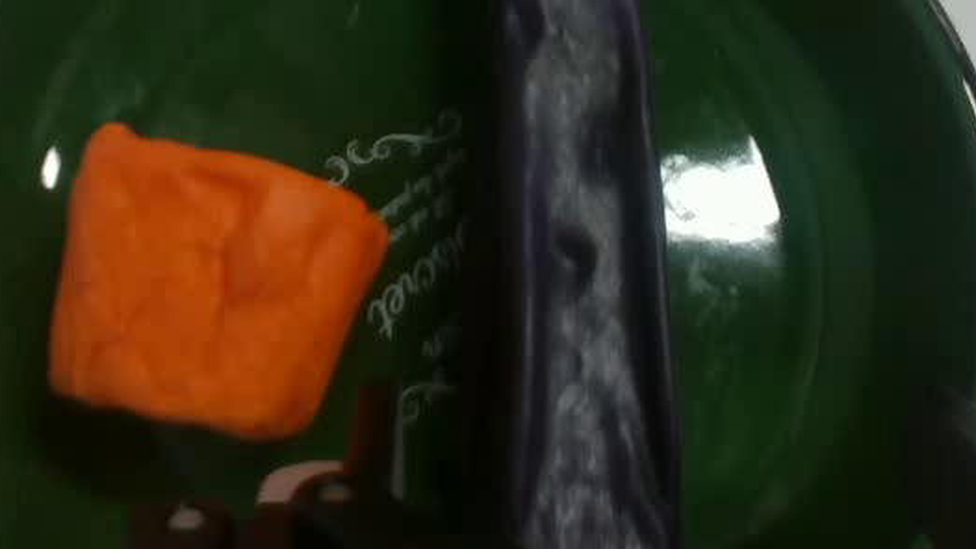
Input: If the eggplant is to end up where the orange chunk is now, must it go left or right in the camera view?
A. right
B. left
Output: B
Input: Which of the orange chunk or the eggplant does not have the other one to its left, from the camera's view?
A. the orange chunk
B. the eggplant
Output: A
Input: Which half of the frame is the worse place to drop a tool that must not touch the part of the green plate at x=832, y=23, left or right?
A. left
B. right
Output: B
